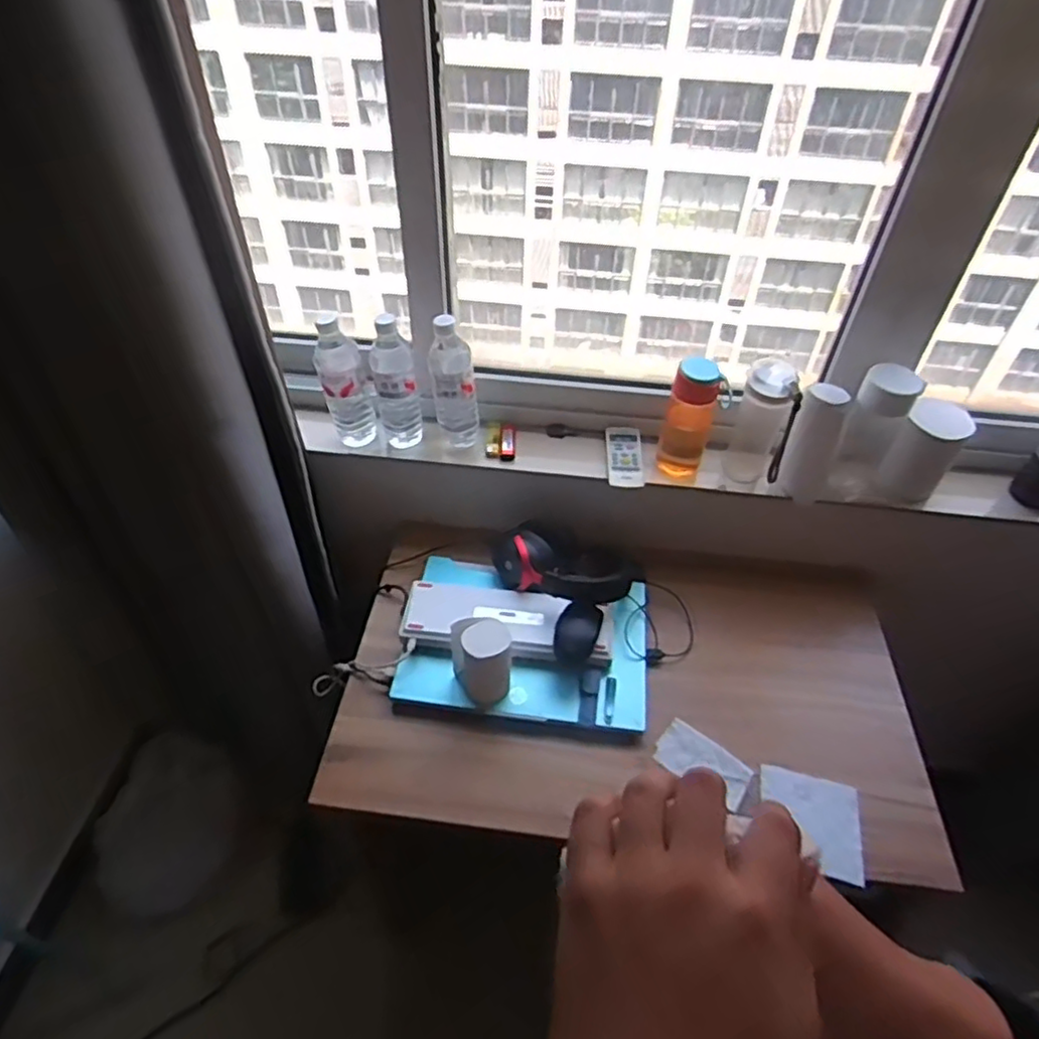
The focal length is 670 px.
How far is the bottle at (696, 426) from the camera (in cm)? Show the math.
Edges: (711, 360), (669, 479)
Real size: about 19.0 cm
Size in pixels = sqrt((711 - 669)^2 + (479 - 360)^2) = 126 px
Distance = focal length * real size / size in pixels = 670 * 19.0 / 126 = 101.0 cm
